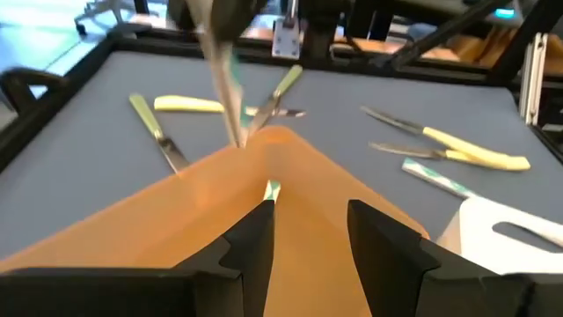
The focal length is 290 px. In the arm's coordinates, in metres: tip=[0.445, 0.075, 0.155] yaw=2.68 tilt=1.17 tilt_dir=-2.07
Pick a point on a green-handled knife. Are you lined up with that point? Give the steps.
Green-handled knife: pixel (180, 159)
Where the gripper would land if lowered straight down: below the picture
Offset right in the picture ≈ -0.119 m
Offset up in the picture ≈ 0.180 m
Picture right, in the arm's axes = (cos(yaw), sin(yaw)) = (cos(2.68), sin(2.68)) = (-0.895, 0.445)
Picture up, in the arm's axes = (-sin(yaw), cos(yaw)) = (-0.445, -0.895)
Move = offset right × picture right + offset up × picture up = -0.119 × (-0.895, 0.445) + 0.180 × (-0.445, -0.895) = (0.026, -0.214) m
Target = tip + move = (0.445, 0.075) + (0.026, -0.214) = (0.471, -0.139) m
Distance to move = √(0.026² + (-0.214)²) = 0.216 m
Lined up (within 0.02 m)? 0.216 ≥ 0.02, so no
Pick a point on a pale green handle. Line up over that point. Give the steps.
Pale green handle: pixel (294, 73)
Where the gripper would land if lowered straight down: below the picture
Offset right in the picture ≈ 0.021 m
Offset up in the picture ≈ 0.406 m
Picture right, in the arm's axes = (cos(yaw), sin(yaw)) = (cos(2.68), sin(2.68)) = (-0.895, 0.445)
Picture up, in the arm's axes = (-sin(yaw), cos(yaw)) = (-0.445, -0.895)
Move = offset right × picture right + offset up × picture up = 0.021 × (-0.895, 0.445) + 0.406 × (-0.445, -0.895) = (-0.199, -0.354) m
Target = tip + move = (0.445, 0.075) + (-0.199, -0.354) = (0.246, -0.279) m
Distance to move = √((-0.199)² + (-0.354)²) = 0.406 m
Lined up before moving (within 0.02 m)? 0.406 ≥ 0.02, so no
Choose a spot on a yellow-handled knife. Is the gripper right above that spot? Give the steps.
Yellow-handled knife: pixel (466, 152)
Where the gripper would land if lowered straight down: below the picture
Offset right in the picture ≈ 0.255 m
Offset up in the picture ≈ 0.225 m
Picture right, in the arm's axes = (cos(yaw), sin(yaw)) = (cos(2.68), sin(2.68)) = (-0.895, 0.445)
Picture up, in the arm's axes = (-sin(yaw), cos(yaw)) = (-0.445, -0.895)
Move = offset right × picture right + offset up × picture up = 0.255 × (-0.895, 0.445) + 0.225 × (-0.445, -0.895) = (-0.328, -0.088) m
Target = tip + move = (0.445, 0.075) + (-0.328, -0.088) = (0.117, -0.013) m
Distance to move = √((-0.328)² + (-0.088)²) = 0.340 m
Lined up (within 0.02 m)? 0.340 ≥ 0.02, so no
